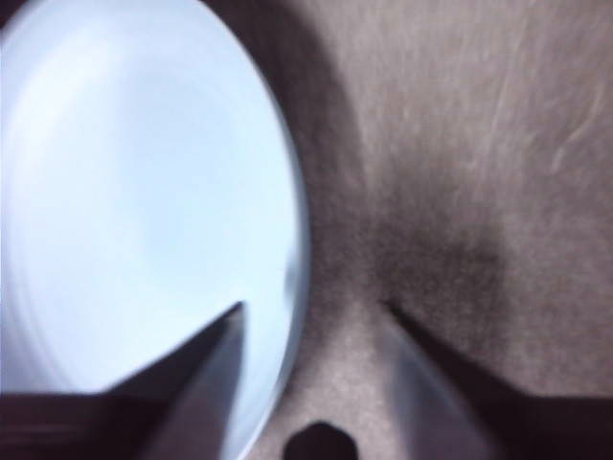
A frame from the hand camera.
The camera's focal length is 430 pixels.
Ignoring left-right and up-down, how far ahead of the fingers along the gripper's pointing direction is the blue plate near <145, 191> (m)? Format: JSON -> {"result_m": 0.071}
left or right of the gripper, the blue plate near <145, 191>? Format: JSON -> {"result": "left"}
